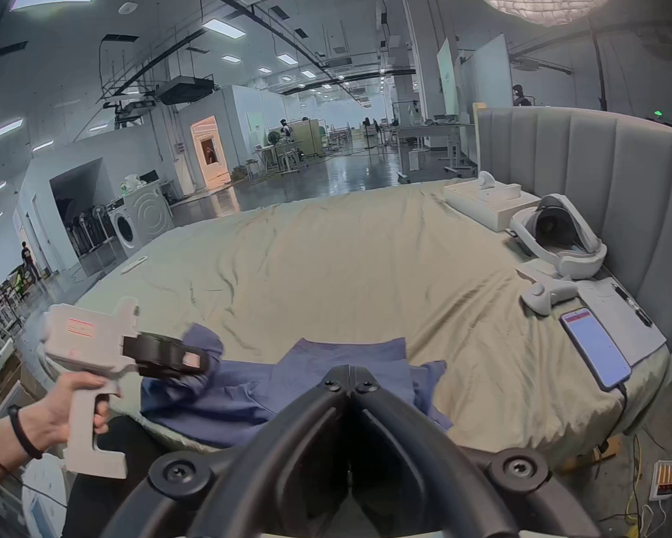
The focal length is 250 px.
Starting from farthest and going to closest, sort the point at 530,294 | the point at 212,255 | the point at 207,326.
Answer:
1. the point at 212,255
2. the point at 207,326
3. the point at 530,294

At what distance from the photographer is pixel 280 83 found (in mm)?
5832

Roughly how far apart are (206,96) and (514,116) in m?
8.268

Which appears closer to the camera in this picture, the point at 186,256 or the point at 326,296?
the point at 326,296

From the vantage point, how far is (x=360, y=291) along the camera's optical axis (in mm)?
490

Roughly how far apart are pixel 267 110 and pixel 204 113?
1.979 metres

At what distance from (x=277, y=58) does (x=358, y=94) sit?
274.2cm

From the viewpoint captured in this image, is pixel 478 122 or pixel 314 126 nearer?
pixel 478 122

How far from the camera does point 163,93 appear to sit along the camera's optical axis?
4419mm

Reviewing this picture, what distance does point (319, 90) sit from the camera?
19.180 ft

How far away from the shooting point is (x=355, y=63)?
18.046 ft

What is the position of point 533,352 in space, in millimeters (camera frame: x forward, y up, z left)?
(272, -124, -287)

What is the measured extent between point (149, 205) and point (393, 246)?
2.989 metres

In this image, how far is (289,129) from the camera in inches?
241.31

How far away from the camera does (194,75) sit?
5.036m

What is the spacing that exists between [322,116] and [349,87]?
3.775 feet

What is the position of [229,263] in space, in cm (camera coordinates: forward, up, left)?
(72.4, 1.7, 33.1)

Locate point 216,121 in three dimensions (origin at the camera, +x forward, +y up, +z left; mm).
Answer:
(6023, 4385, 3638)

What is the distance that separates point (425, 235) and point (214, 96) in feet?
26.468

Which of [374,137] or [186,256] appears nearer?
[186,256]

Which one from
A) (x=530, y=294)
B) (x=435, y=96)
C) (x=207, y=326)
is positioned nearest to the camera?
(x=530, y=294)

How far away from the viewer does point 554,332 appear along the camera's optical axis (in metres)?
0.285

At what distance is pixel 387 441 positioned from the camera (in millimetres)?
63
